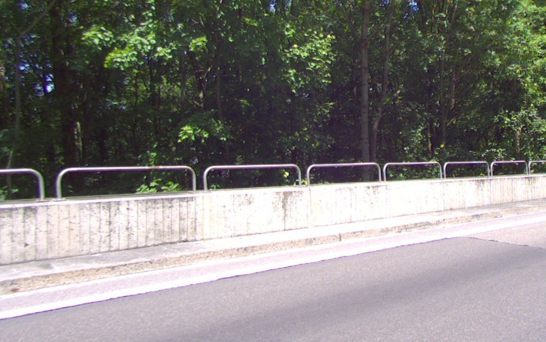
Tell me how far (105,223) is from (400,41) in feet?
42.0

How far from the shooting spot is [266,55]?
41.4 feet

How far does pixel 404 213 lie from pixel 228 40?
6.10m

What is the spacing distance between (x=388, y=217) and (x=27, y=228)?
6.44 metres

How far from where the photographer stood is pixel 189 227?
25.4ft

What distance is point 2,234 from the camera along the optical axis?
250 inches

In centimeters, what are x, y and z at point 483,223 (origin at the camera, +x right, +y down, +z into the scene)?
(440, 105, 1018)

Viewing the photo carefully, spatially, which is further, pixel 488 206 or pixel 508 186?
pixel 508 186

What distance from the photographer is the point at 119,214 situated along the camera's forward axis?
7148mm

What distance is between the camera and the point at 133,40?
10307 mm

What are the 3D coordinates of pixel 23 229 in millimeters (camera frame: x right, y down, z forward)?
(-2983, 666, 6475)

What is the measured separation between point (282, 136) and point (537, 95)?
1639 centimetres

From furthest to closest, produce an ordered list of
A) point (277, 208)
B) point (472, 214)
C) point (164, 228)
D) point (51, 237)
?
point (472, 214) > point (277, 208) > point (164, 228) > point (51, 237)

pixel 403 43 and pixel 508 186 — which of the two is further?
pixel 403 43

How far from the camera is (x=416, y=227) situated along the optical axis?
968cm

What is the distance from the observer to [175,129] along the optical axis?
11.5 metres

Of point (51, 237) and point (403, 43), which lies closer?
point (51, 237)

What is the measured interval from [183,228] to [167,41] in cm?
482

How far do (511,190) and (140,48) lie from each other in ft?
32.7

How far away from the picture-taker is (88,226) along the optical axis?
6900 mm

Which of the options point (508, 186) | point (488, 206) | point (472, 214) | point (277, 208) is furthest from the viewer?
point (508, 186)

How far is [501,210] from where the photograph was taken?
37.9 ft

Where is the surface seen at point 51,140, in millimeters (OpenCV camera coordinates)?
(-7035, -958, 17007)
